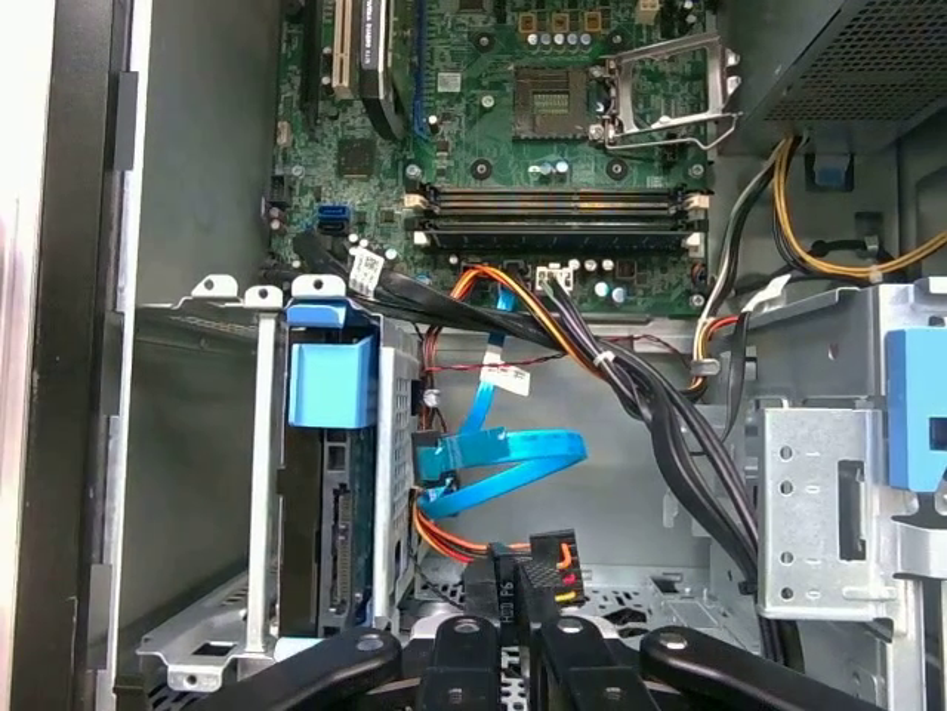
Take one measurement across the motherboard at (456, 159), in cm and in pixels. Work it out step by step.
True span ≈ 24.2 cm
Endpoints: (274, 159), (706, 159)
Apparent span = 706 − 274 = 432 px
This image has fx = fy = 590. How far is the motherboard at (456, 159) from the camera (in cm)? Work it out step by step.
Distance from the camera = focal length × true span ÷ apparent span = 590 × 24.2 ÷ 432 = 33.1 cm
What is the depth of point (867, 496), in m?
0.168
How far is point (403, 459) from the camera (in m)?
0.225
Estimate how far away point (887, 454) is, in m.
0.168
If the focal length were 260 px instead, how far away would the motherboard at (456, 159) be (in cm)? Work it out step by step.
Distance from the camera = focal length × true span ÷ apparent span = 260 × 24.2 ÷ 432 = 14.6 cm
